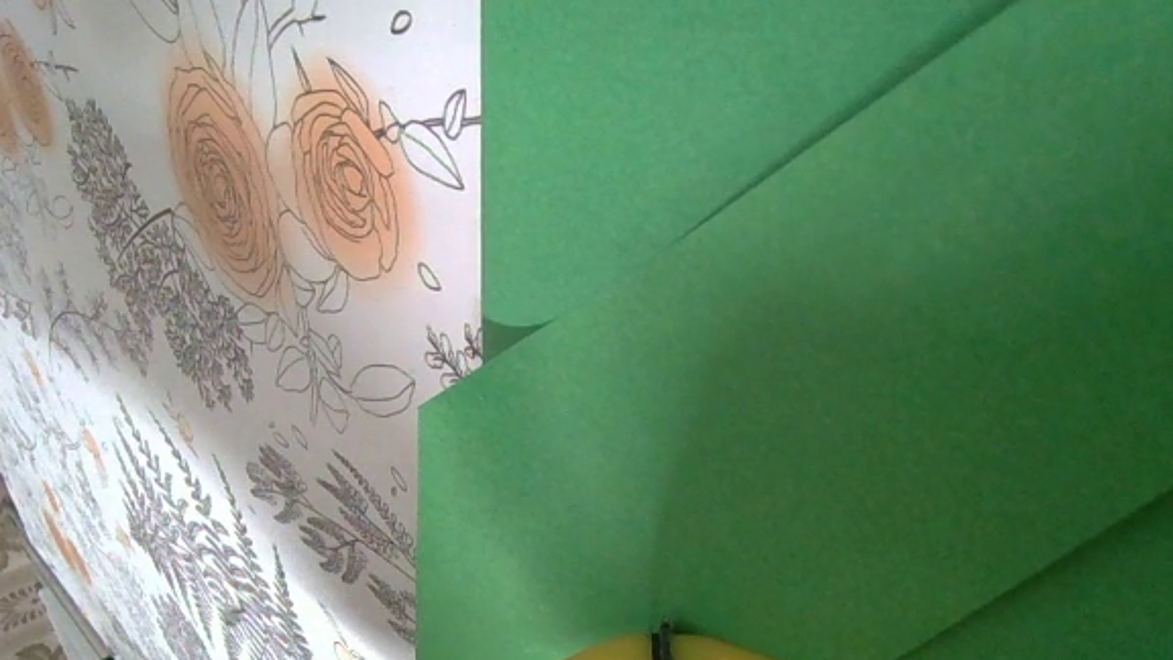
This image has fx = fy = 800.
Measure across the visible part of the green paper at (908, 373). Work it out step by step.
Actual span ≈ 3.6 cm
Endpoints: (775, 177), (1041, 567)
Span in the image = √((1041 − 775)² + (567 − 177)²) = 472 px
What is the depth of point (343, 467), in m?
0.140
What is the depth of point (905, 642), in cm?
7.0
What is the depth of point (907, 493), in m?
0.065
